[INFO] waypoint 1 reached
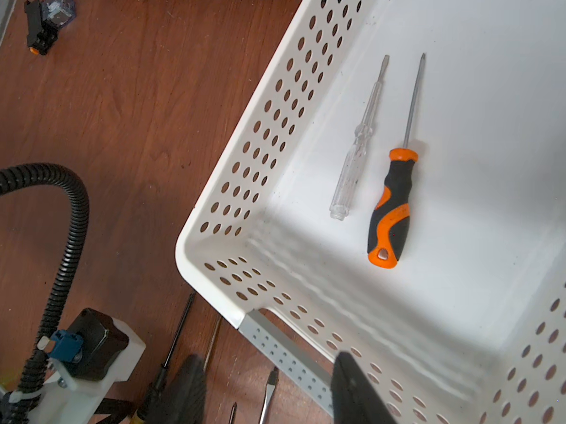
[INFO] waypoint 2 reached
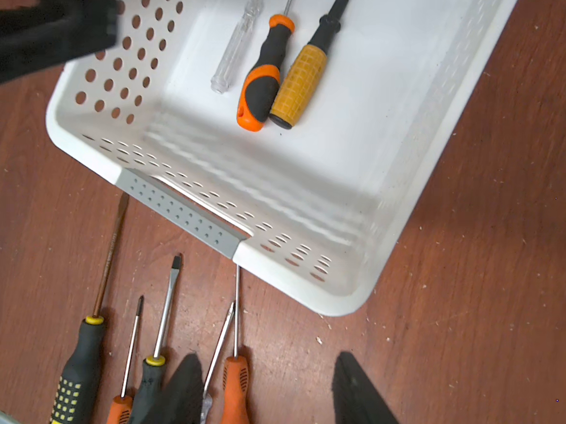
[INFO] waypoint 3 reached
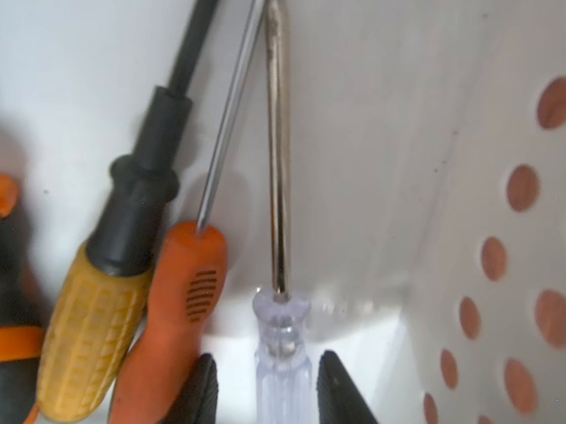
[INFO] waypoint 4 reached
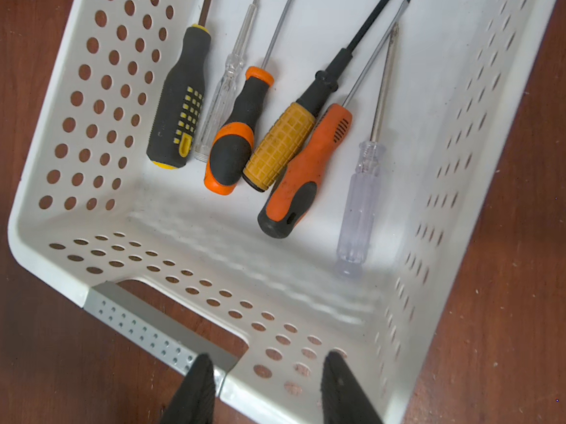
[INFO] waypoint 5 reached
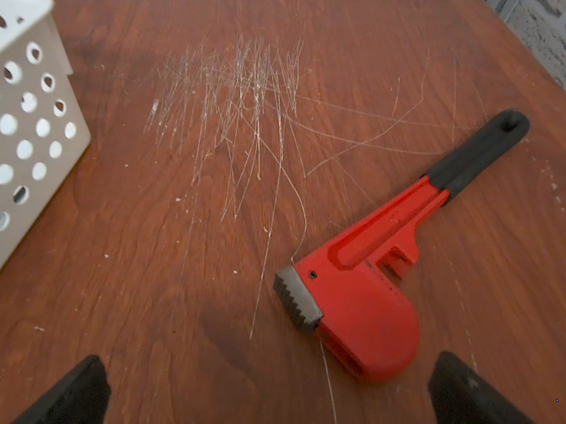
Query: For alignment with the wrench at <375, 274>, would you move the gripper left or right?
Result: Right, that's it.
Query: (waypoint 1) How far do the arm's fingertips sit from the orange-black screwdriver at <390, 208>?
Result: About 0.162 metres from the orange-black screwdriver at <390, 208>.
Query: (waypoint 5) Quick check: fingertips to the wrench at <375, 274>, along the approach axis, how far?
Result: The wrench at <375, 274>: 0.056 metres.
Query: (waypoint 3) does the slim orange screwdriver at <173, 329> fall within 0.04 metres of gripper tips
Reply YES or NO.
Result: YES
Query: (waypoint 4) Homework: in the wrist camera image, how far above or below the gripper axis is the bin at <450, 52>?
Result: Around 0.066 metres up, I think.
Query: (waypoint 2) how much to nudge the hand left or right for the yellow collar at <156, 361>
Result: About 0.084 metres left.
